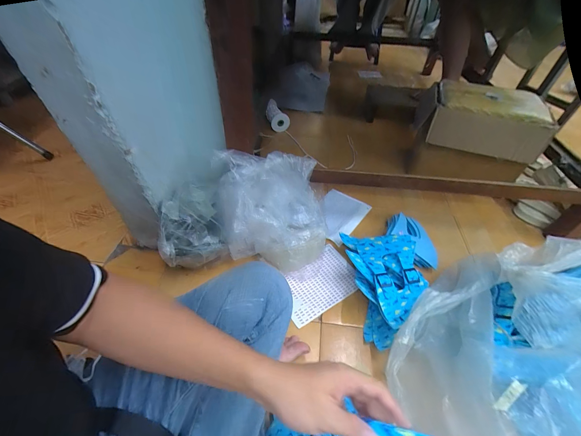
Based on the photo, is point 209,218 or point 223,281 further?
point 209,218

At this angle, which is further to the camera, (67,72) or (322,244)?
(322,244)

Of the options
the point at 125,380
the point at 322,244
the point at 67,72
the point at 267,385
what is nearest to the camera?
the point at 267,385

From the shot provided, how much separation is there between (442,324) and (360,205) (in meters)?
0.415

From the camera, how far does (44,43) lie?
358mm

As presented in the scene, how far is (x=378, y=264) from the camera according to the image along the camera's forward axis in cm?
59.8

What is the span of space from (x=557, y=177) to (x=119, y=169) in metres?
1.191

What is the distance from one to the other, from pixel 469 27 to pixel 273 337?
1.337m

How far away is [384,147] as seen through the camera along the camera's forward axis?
4.407 feet

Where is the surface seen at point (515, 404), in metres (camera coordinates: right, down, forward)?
(0.291, 0.242, 0.341)

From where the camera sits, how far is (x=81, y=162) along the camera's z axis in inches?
40.73

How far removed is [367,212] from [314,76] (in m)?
1.144

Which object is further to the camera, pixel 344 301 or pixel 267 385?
pixel 344 301

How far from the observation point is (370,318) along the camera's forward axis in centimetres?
58.9

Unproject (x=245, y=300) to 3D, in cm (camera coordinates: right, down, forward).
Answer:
(-6.4, 11.9, 37.7)

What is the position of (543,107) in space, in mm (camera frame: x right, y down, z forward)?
(750, -328, 780)

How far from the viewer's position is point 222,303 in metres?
0.374

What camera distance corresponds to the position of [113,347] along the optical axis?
0.911 ft

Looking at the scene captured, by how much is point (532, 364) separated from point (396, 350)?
18.5 cm

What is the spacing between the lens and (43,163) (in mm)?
1021

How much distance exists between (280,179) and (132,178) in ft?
0.987

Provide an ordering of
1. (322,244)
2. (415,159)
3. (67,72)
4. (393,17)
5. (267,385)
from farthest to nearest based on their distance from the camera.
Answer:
(393,17) → (415,159) → (322,244) → (67,72) → (267,385)

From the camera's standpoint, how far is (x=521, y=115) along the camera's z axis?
0.733 metres
